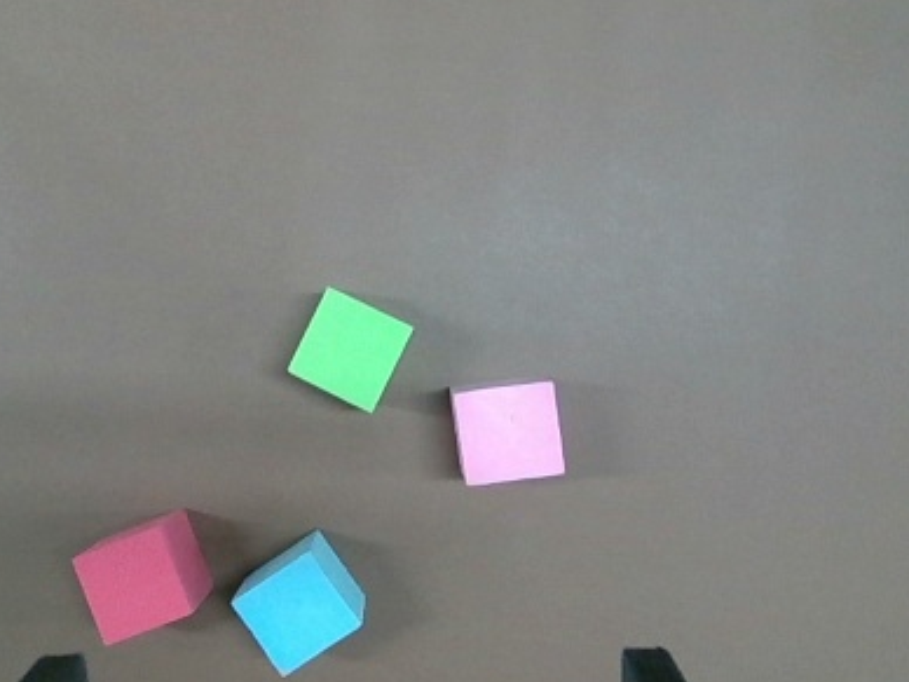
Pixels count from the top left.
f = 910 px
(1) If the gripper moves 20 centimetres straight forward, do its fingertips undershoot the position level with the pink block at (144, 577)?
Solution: Yes.
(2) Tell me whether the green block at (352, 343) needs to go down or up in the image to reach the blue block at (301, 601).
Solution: down
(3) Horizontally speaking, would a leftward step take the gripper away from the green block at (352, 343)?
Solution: No.
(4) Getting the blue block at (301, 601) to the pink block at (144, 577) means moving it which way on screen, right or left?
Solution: left
